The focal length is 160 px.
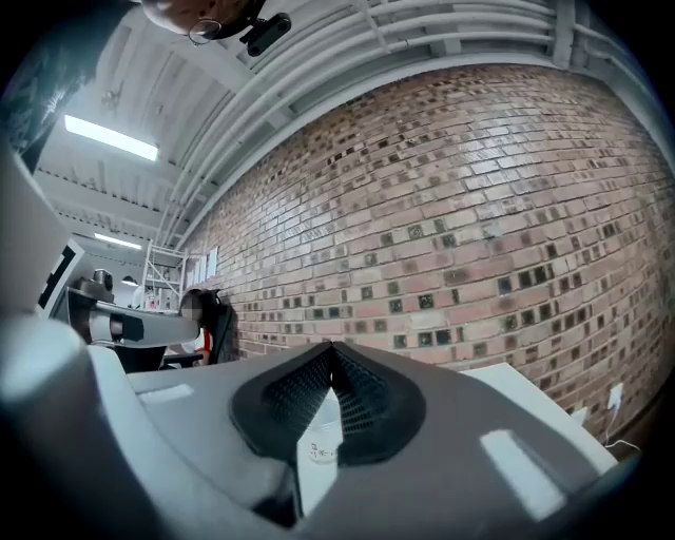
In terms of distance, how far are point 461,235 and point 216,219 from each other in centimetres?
197.8

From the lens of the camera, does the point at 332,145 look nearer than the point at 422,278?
No

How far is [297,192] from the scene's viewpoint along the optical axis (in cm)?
81.7

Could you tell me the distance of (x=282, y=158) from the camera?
39.17 inches

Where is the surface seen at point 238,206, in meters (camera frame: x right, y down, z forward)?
(-0.814, -0.500, 1.183)

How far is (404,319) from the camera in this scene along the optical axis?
1.514ft

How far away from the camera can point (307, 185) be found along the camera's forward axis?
0.79m

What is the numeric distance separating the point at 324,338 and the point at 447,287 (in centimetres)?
46.6

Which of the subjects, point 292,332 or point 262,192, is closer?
point 292,332

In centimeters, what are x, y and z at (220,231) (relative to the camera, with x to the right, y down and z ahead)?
(-106.7, -31.7, 128.7)

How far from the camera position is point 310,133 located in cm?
90.2

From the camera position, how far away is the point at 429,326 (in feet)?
1.38

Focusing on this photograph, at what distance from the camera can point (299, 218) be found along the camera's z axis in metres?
0.77

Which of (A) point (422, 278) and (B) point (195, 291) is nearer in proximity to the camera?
(A) point (422, 278)

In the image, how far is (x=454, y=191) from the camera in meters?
0.44

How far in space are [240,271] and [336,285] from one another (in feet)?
2.37

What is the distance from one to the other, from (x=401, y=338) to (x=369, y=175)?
2.072ft
